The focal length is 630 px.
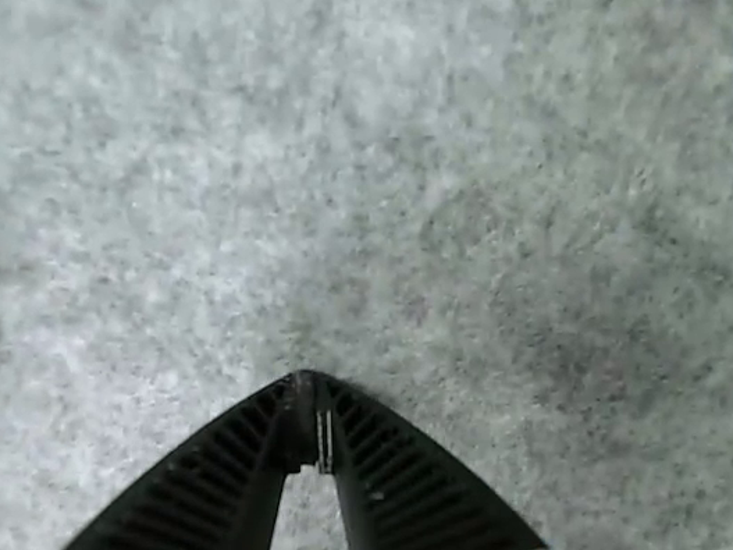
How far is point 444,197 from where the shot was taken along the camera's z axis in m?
0.11

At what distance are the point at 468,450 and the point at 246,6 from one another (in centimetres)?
8.9

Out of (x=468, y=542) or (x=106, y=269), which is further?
(x=106, y=269)

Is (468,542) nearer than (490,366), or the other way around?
(468,542)

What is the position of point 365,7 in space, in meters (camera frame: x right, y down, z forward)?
(0.000, -0.043, 0.102)

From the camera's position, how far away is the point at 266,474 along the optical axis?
0.333 ft

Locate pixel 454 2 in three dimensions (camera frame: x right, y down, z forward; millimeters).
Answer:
(14, -43, 102)

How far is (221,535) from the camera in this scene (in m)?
0.09

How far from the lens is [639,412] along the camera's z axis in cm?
12.3

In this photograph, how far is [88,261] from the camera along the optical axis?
110 mm

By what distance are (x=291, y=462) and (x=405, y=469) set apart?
2.5 cm

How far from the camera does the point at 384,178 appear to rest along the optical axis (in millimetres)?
109

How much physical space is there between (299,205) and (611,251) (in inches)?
2.19

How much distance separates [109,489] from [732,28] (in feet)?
0.45

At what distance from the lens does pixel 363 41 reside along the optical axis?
103 millimetres

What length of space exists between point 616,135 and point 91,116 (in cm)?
8.8

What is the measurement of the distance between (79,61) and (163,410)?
63 mm

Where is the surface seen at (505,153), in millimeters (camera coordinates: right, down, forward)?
(24, -21, 109)

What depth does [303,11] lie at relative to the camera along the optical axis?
0.10 metres

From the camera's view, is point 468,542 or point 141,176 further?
point 141,176

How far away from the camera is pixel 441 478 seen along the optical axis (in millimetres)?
96
